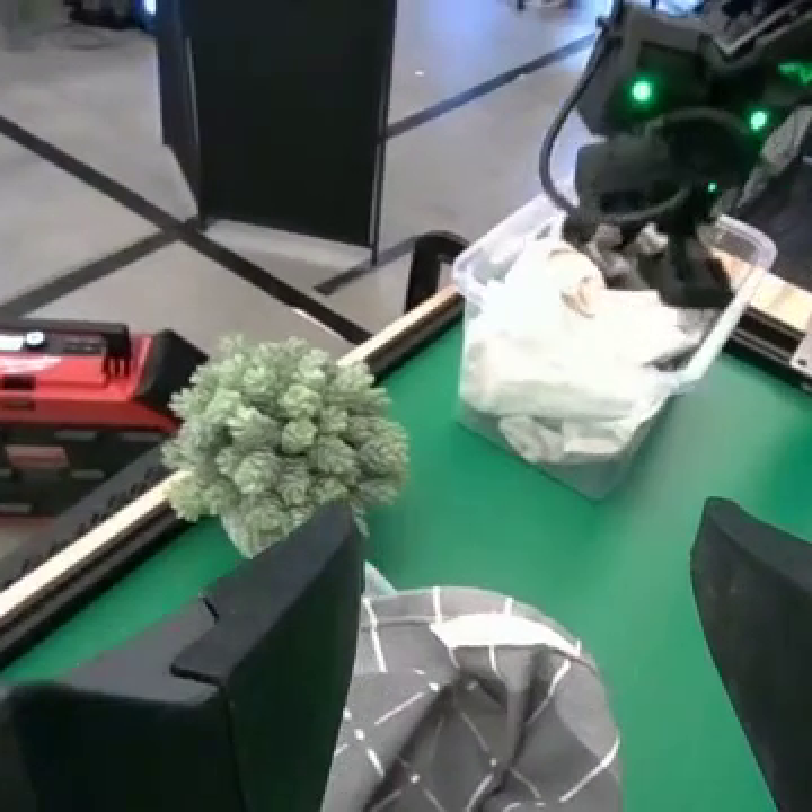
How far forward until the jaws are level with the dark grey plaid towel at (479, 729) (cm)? 11.6
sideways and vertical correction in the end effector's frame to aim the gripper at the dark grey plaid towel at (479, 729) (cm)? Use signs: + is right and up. [-0.3, -14.6]
